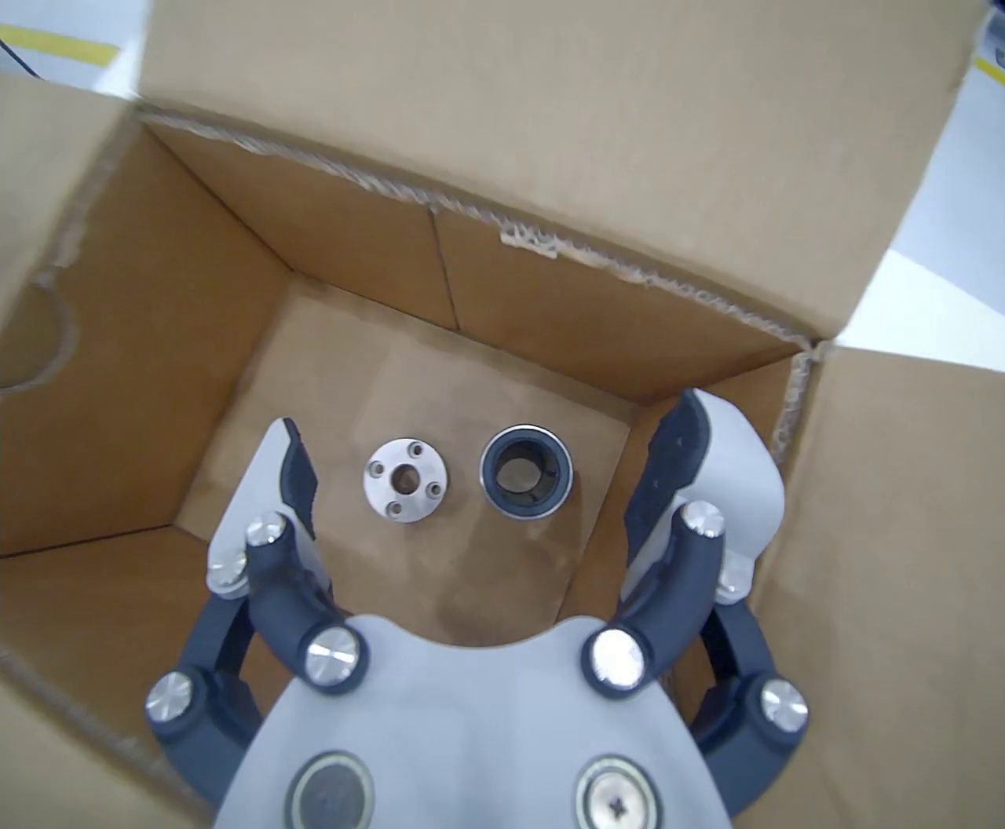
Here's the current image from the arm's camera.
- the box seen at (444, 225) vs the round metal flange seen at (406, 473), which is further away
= round metal flange
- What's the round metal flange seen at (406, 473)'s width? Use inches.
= 2.2
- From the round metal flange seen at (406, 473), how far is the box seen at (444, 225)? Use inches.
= 6.7
